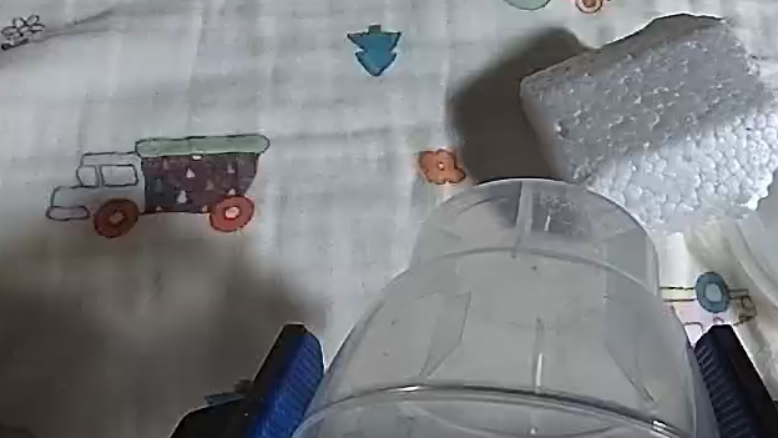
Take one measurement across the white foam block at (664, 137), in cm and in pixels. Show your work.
True size ≈ 5.5 cm
Edge pixels: (621, 40), (701, 220)
Size in the image = sqrt((701 - 621)^2 + (220 - 40)^2) = 197 px
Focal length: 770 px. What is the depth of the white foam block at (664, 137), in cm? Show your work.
Depth = focal length * true size / size in the image = 770 * 5.5 / 197 = 21.5 cm
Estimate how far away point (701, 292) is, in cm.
21.6
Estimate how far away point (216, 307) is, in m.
0.17
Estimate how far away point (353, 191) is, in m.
0.20
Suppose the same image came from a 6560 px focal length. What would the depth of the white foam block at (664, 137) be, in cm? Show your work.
Depth = focal length * true size / size in the image = 6560 * 5.5 / 197 = 183.1 cm
